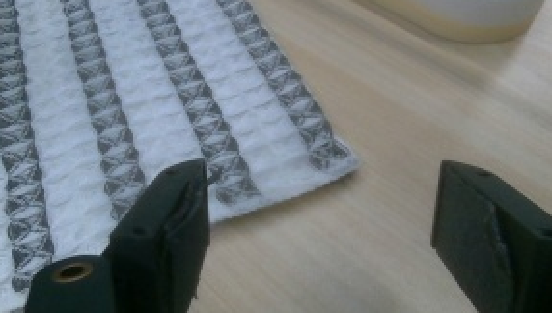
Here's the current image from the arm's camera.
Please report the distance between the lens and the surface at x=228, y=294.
Close to 5.3 in.
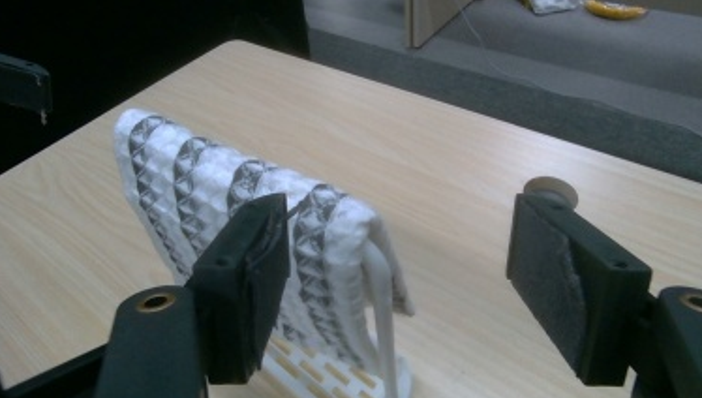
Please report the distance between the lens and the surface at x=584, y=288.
Close to 2.8 in.
